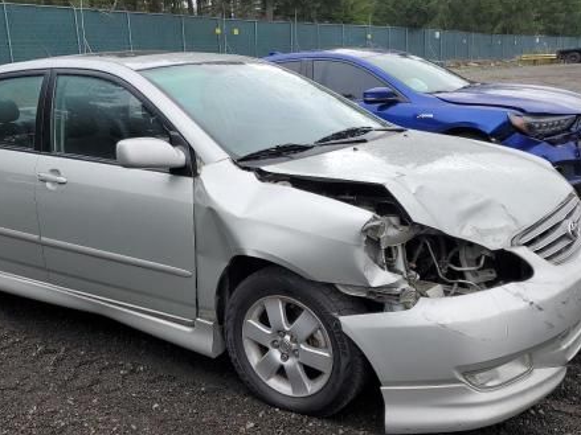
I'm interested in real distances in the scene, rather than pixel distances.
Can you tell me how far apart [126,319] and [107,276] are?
0.25 metres

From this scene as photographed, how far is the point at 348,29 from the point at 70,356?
3646 centimetres

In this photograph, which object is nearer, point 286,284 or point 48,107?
point 286,284

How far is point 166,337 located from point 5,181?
1.44 m

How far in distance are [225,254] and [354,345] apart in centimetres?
72

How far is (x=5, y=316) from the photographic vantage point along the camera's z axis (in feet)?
14.4

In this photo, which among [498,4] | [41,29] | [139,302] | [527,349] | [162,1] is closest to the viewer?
[527,349]

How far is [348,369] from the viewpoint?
9.36 ft

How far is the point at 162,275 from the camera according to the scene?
3.36m

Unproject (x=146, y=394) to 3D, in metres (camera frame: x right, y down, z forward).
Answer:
(-0.71, 0.88, 3.32)

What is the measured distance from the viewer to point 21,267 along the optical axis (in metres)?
4.08

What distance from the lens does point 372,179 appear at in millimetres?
2969

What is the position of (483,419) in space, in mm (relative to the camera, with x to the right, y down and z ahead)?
(737, 775, 2643)

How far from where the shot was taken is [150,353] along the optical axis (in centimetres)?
379

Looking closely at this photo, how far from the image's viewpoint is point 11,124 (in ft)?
13.5

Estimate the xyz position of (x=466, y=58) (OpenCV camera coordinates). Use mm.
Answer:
(13049, -11793, 52527)

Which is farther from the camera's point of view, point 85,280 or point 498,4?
point 498,4

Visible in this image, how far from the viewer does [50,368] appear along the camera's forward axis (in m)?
3.62

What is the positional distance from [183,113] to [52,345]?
5.30 ft

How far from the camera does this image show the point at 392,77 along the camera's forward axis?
709 cm

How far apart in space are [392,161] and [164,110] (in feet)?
3.78

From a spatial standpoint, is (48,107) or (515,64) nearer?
(48,107)

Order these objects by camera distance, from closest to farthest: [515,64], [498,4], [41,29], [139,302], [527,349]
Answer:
[527,349] → [139,302] → [41,29] → [515,64] → [498,4]
